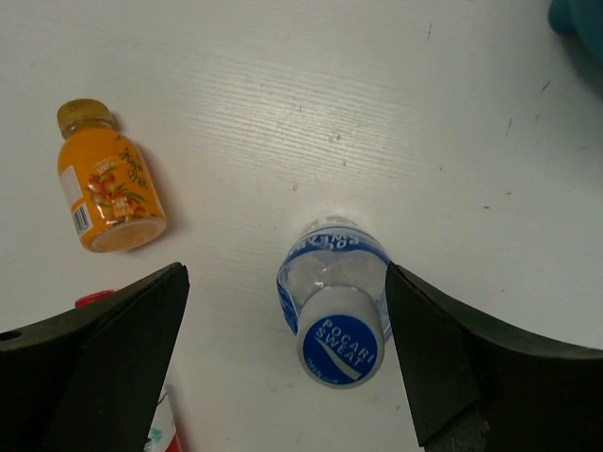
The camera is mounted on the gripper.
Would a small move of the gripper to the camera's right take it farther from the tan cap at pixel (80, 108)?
yes
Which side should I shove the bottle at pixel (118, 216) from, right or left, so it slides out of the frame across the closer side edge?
right
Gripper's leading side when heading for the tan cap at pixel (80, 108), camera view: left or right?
left
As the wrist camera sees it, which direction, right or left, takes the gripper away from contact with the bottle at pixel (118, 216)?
right
